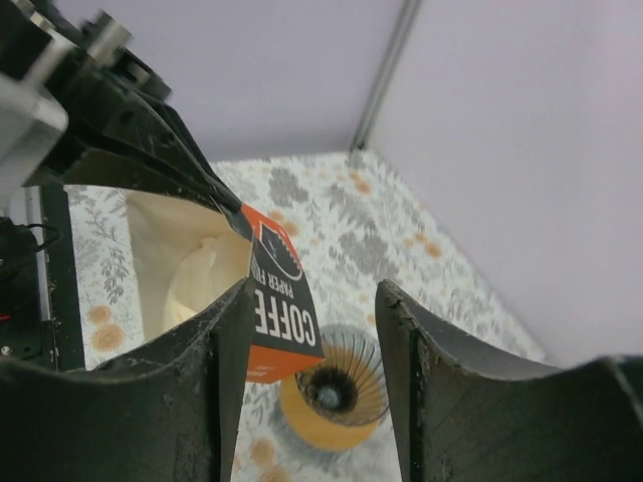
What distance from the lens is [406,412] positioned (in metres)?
0.098

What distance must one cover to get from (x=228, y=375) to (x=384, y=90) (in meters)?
0.958

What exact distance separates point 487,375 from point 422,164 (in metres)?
0.885

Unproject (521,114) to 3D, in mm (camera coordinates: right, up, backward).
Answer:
(349, 220, -675)

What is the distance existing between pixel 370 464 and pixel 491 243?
0.477 meters

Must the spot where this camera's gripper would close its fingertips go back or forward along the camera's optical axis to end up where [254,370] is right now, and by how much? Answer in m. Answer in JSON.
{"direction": "forward", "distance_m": 0.102}

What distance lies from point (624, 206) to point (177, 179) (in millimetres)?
626

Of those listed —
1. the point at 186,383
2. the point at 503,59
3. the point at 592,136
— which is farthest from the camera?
the point at 503,59

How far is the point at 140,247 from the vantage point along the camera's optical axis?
268 mm

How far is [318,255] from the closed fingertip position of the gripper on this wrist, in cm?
57.9

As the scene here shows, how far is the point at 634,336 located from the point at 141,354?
28.51 inches

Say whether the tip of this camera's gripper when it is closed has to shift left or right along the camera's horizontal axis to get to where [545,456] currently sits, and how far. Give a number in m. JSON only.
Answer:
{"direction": "right", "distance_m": 0.028}

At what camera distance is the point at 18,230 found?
0.453m

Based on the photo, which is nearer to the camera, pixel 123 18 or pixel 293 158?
pixel 123 18

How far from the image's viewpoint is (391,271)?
74.6cm

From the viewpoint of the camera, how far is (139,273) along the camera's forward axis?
262mm

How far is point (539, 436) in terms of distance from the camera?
0.046 metres

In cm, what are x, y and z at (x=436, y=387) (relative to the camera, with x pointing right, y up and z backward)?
(2.2, -2.7, -7.3)

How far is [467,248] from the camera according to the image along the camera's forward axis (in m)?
0.827

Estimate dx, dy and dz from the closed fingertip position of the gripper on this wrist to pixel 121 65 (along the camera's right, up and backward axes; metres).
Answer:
(-0.095, 0.104, -0.041)

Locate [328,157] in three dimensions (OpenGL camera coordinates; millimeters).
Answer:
(20, 206, -952)

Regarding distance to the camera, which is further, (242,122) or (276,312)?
(242,122)

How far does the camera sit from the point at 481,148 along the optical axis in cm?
75.6

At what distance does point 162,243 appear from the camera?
279mm

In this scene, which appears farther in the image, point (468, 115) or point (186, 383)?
point (468, 115)

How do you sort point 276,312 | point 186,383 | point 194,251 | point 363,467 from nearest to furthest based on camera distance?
point 186,383
point 276,312
point 194,251
point 363,467

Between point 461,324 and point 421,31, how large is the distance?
611mm
